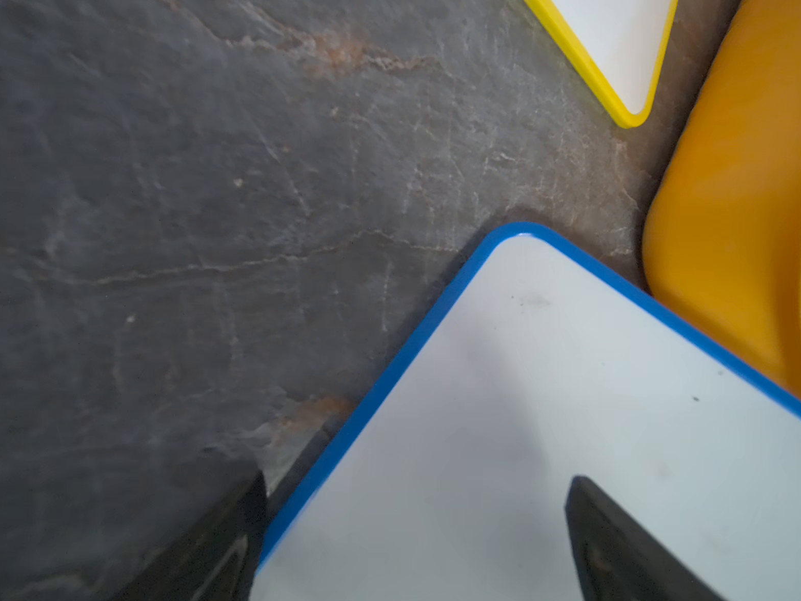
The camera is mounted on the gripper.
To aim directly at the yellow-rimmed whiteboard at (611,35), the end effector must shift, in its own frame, up.
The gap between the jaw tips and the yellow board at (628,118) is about 19.6cm.
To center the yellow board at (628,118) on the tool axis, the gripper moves 11.3cm right and 8.7cm up.
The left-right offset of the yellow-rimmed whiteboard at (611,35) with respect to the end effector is 9.8cm right.
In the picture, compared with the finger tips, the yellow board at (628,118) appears higher.
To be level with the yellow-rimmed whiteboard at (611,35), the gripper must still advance 13.8cm.
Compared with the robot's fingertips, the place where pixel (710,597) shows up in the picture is lower.
